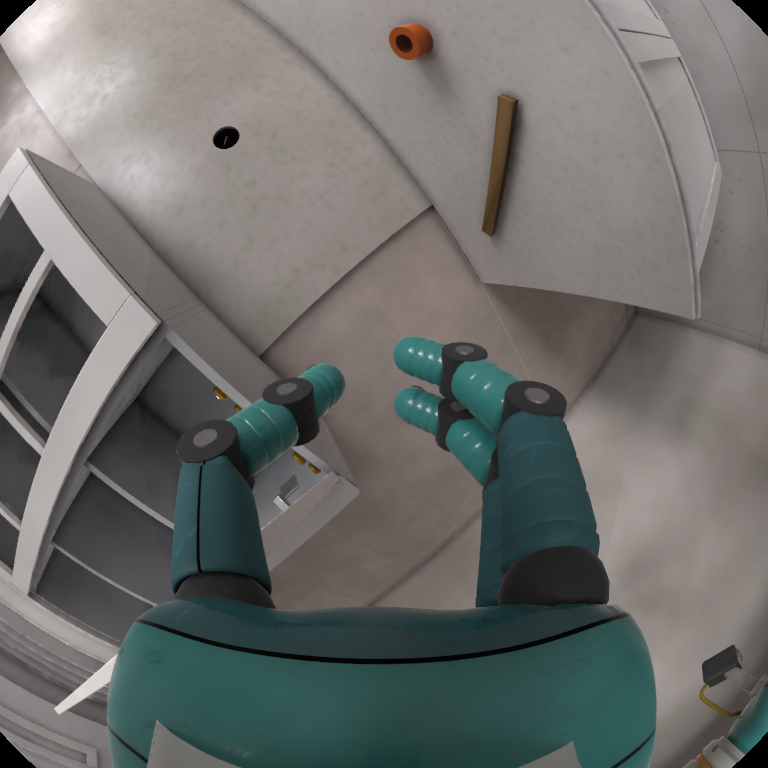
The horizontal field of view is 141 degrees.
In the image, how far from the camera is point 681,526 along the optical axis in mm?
644

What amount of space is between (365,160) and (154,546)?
46.64 inches

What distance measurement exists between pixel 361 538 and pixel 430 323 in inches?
31.22

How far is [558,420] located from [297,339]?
0.739 metres

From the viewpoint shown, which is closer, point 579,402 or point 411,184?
point 411,184

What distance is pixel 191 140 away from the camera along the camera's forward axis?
18.51 inches

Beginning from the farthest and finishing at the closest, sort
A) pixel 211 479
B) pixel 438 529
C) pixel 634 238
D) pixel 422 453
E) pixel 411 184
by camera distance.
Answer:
1. pixel 438 529
2. pixel 422 453
3. pixel 411 184
4. pixel 634 238
5. pixel 211 479

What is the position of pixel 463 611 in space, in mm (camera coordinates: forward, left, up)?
(34, -11, -31)

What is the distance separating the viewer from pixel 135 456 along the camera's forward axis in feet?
1.593

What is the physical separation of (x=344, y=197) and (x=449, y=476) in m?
0.975

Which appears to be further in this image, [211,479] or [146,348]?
[146,348]

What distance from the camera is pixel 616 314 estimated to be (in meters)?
1.255

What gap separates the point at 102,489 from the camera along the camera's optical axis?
1.955 feet

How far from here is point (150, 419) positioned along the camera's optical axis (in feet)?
2.029

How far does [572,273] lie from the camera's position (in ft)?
1.783

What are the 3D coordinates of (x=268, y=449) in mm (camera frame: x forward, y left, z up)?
(90, 35, -20)

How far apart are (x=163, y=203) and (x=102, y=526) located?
813mm

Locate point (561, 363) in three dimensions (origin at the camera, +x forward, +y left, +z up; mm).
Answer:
(1167, -746, 86)

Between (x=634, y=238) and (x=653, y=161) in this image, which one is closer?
(x=653, y=161)

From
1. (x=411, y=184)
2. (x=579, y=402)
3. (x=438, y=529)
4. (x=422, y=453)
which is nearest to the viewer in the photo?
(x=411, y=184)

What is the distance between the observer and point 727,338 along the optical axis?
0.824 m

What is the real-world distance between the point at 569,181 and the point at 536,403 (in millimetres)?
528

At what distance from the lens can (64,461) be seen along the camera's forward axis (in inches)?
12.11
